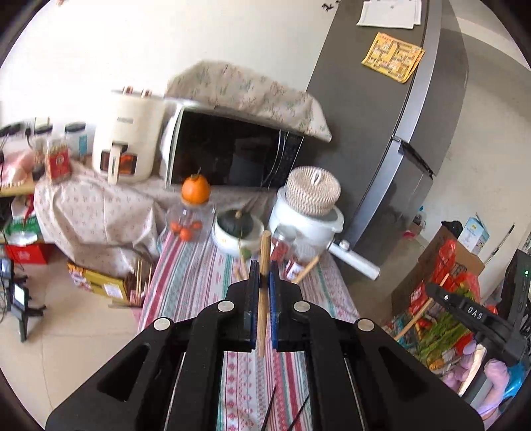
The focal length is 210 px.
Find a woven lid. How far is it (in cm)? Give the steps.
Location: (312, 189)
Edge pixels: (286, 182), (336, 199)
Apparent size = sqrt((336 - 286)**2 + (199 - 182)**2) = 53 px
Actual size ~ 15.4 cm
Depth = focal length * actual size / apparent size = 210 * 15.4 / 53 = 61.0 cm
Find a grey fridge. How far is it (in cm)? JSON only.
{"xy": [391, 130], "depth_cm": 59.7}
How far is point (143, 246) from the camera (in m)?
0.66
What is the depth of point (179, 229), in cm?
58.4
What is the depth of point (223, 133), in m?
0.58
